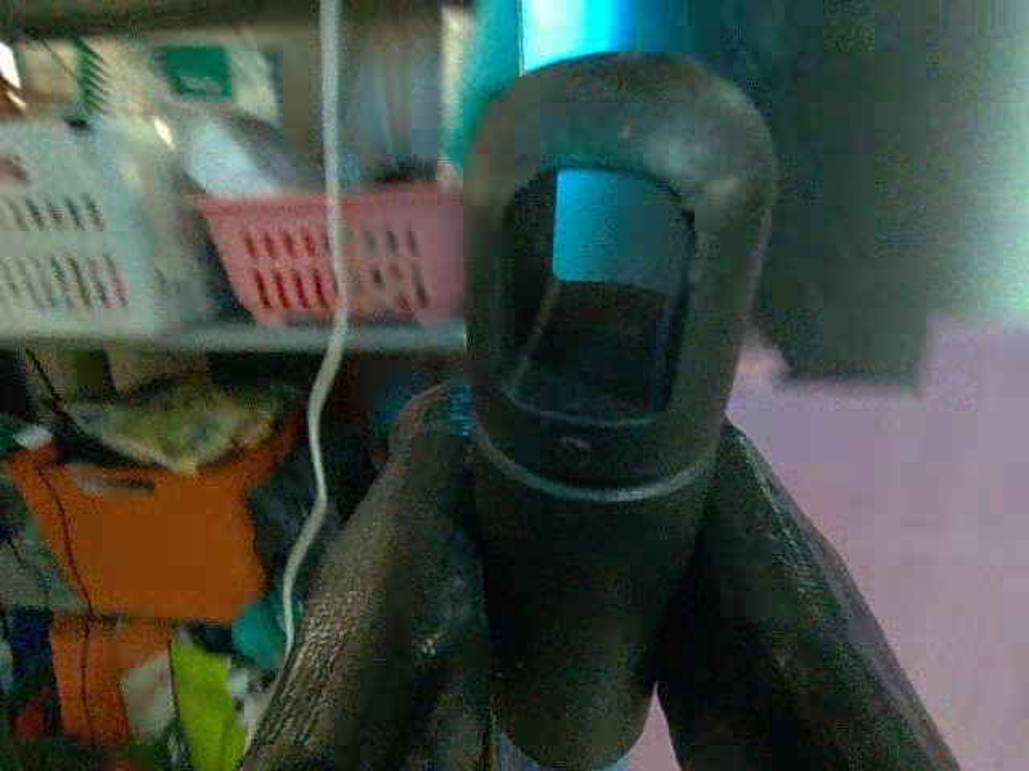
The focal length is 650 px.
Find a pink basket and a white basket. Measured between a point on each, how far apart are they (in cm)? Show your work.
Pink basket: at (402, 232), depth ~ 55.8 cm
White basket: at (98, 240), depth ~ 57.4 cm
Difference in the image plane ~ 27.2 cm
Depth difference = 57.4 - 55.8 = 1.6 cm
Total distance = sqrt(difference in the image plane**2 + depth difference**2) = sqrt(27.2**2 + 1.6**2) = 27.2 cm
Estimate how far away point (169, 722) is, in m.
0.86
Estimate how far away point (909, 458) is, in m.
0.31
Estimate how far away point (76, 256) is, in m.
0.58
